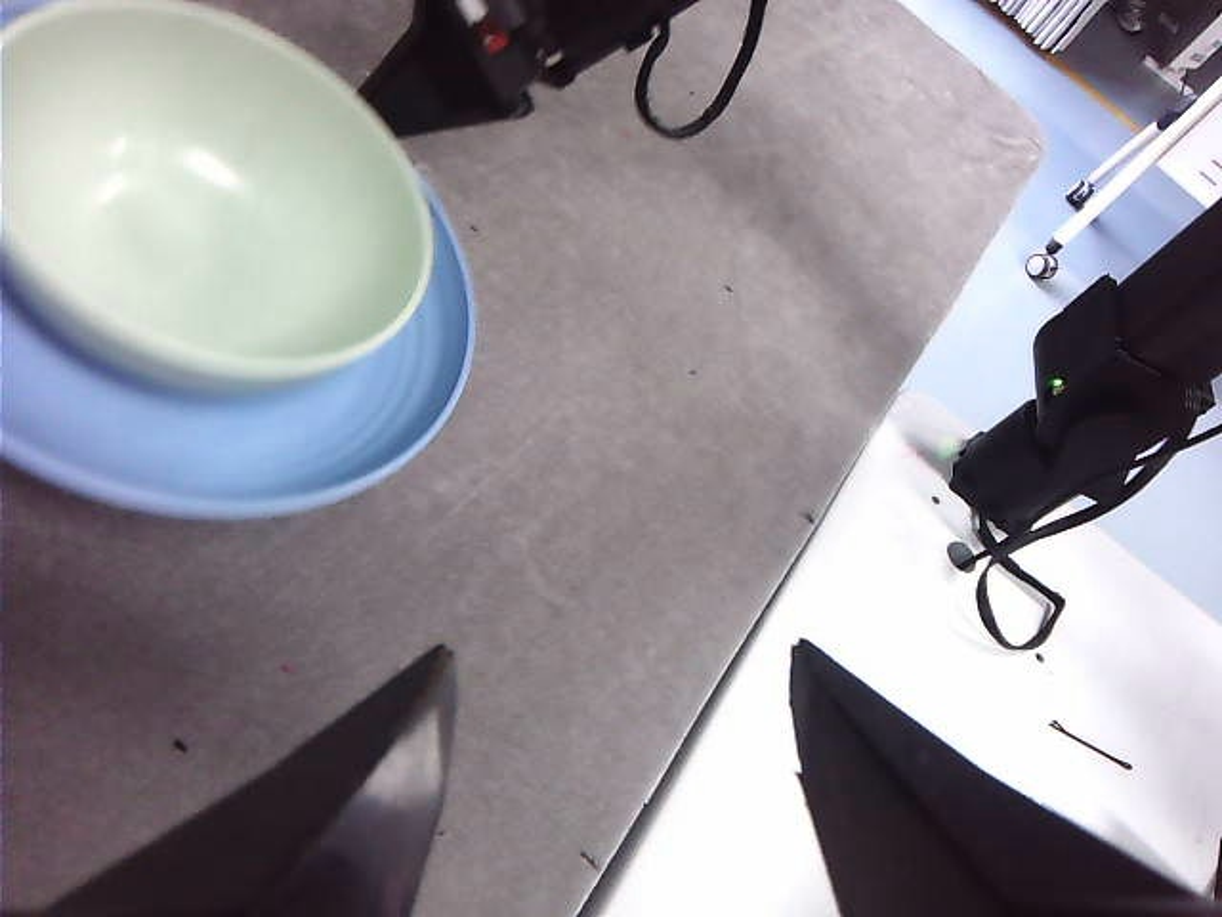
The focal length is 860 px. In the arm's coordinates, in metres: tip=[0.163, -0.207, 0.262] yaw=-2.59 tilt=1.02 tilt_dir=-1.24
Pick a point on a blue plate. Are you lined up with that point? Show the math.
Blue plate: at (121, 440)
Spot straight below the gripper: below the picture
Offset right in the picture ≈ -0.118 m
Offset up in the picture ≈ 0.122 m
Picture right, in the arm's axes = (cos(yaw), sin(yaw)) = (cos(-2.59), sin(-2.59)) = (-0.852, -0.524)
Picture up, in the arm's axes = (-sin(yaw), cos(yaw)) = (0.524, -0.852)
Move = offset right · picture right + offset up · picture up = -0.118 · (-0.852, -0.524) + 0.122 · (0.524, -0.852) = (0.164, -0.042) m
New position = tip + move = (0.163, -0.207) + (0.164, -0.042) = (0.327, -0.249) m
Distance to move = √(0.164² + (-0.042)²) = 0.169 m
Lined up (within 0.02 m)? 0.169 ≥ 0.02, so no
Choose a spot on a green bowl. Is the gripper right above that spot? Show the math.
Green bowl: at (218, 224)
Spot straight below the gripper: below the picture
Offset right in the picture ≈ -0.111 m
Offset up in the picture ≈ 0.210 m
Picture right, in the arm's axes = (cos(yaw), sin(yaw)) = (cos(-2.59), sin(-2.59)) = (-0.852, -0.524)
Picture up, in the arm's axes = (-sin(yaw), cos(yaw)) = (0.524, -0.852)
Move = offset right · picture right + offset up · picture up = -0.111 · (-0.852, -0.524) + 0.210 · (0.524, -0.852) = (0.205, -0.121) m
New position = tip + move = (0.163, -0.207) + (0.205, -0.121) = (0.368, -0.328) m
Distance to move = √(0.205² + (-0.121)²) = 0.238 m
Lined up (within 0.02 m)? 0.238 ≥ 0.02, so no
